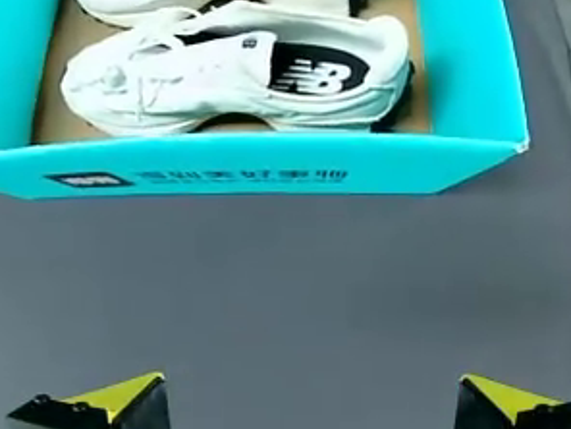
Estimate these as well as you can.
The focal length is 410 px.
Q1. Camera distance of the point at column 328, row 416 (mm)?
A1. About 328 millimetres

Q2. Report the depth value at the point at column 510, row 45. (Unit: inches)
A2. About 7.7 inches

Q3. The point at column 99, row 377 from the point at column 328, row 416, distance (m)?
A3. About 0.219 metres

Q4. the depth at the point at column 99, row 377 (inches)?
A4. About 13.3 inches

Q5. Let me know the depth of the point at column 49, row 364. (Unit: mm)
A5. About 339 millimetres

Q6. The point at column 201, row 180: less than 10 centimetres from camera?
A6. Nope

